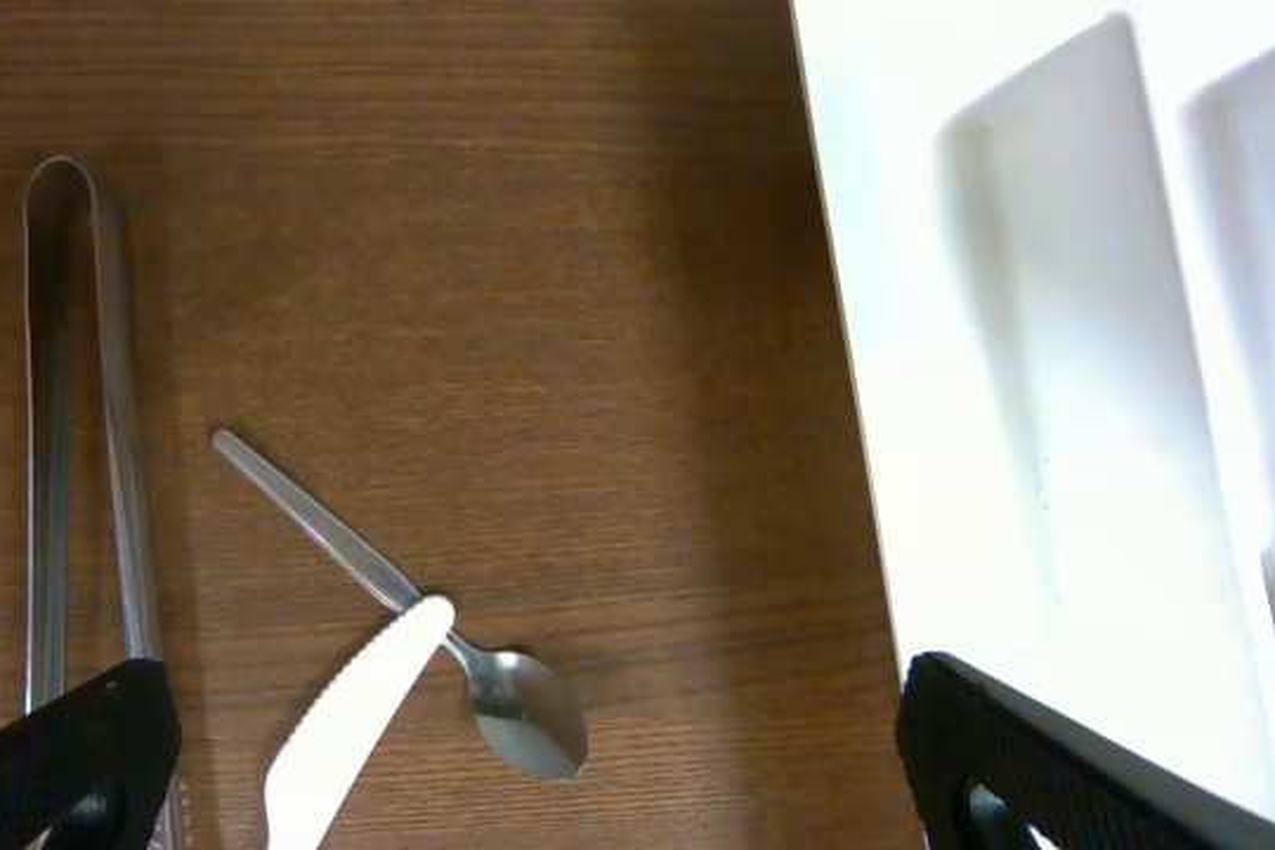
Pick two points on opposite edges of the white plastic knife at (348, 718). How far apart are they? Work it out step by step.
Actual size ≈ 2.1 cm
Edges: (316, 699), (379, 737)
Apparent size = sqrt((379 - 316)^2 + (737 - 699)^2) = 74 px
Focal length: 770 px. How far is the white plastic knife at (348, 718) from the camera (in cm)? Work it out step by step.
Depth = focal length * actual size / apparent size = 770 * 2.1 / 74 = 21.9 cm
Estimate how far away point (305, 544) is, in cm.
22.5
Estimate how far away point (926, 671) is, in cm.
9.0
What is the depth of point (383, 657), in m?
0.221
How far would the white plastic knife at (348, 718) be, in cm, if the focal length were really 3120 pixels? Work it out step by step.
Depth = focal length * actual size / apparent size = 3120 * 2.1 / 74 = 88.5 cm
